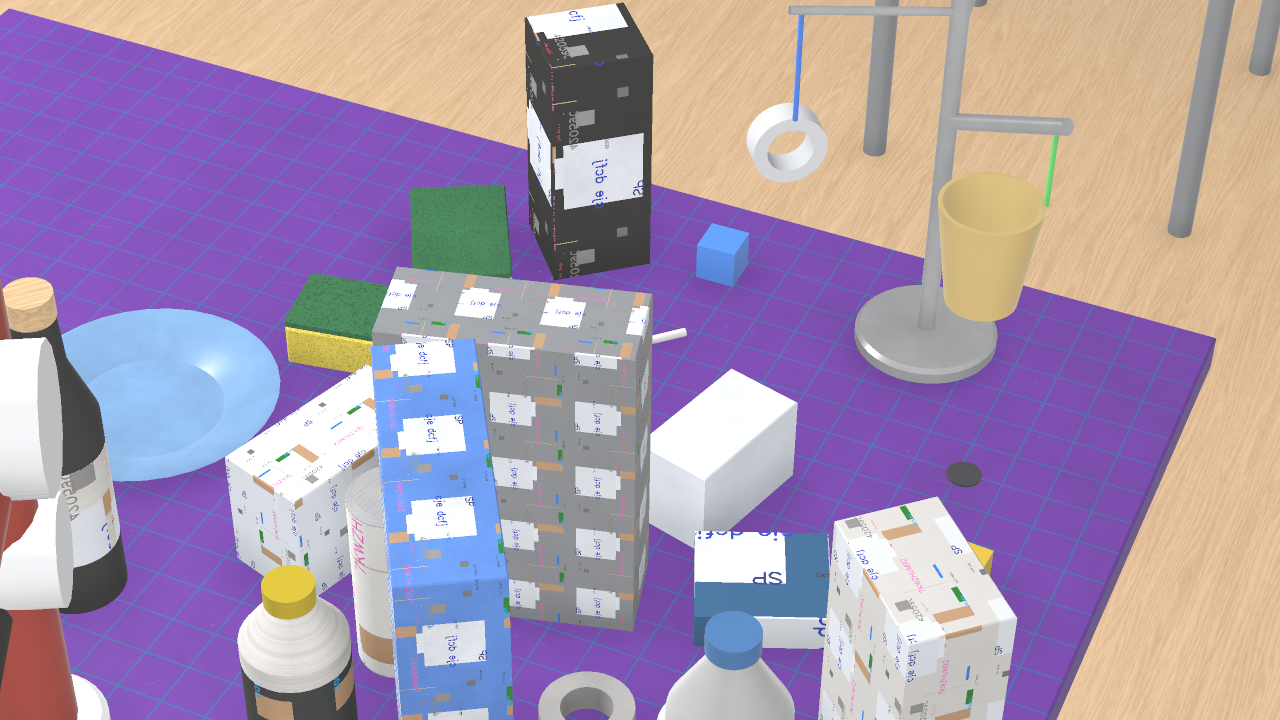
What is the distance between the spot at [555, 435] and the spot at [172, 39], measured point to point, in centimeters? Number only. 190
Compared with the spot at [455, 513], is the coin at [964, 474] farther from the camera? yes
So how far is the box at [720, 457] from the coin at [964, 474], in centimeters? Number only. 19
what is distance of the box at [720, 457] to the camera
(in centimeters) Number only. 159
